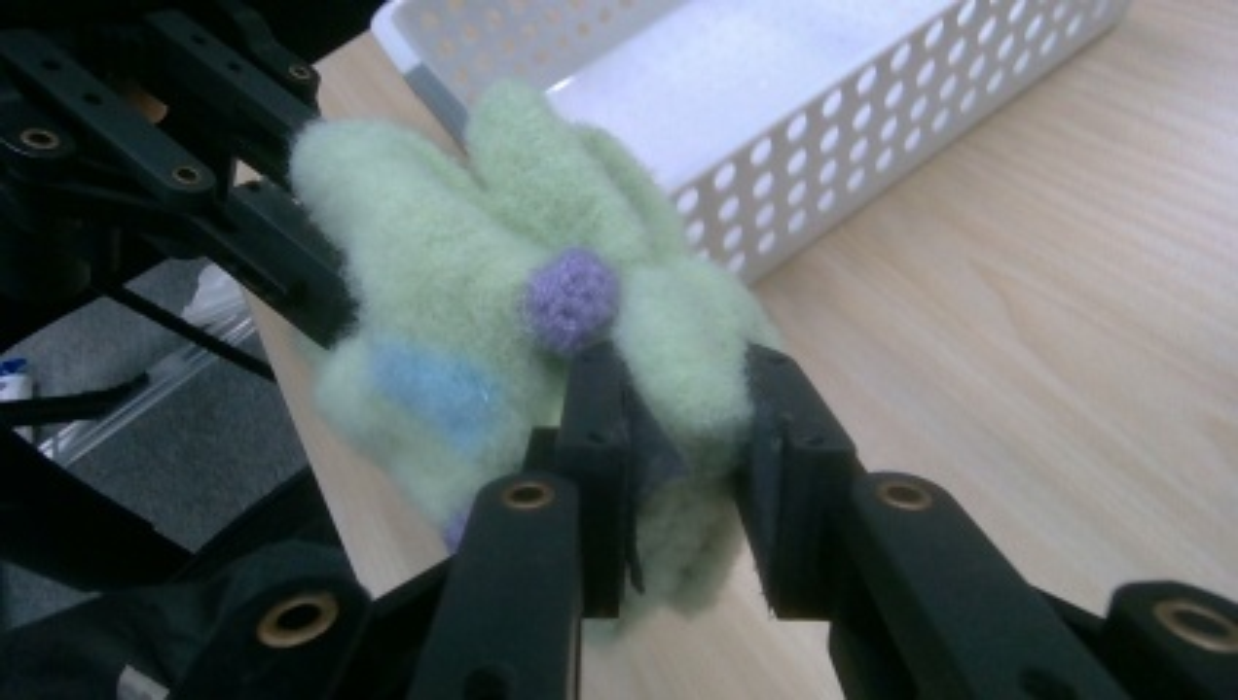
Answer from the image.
Query: what is distance of the plush @ (518, 255) to the camera
No need to be exact.
Result: approximately 9 cm
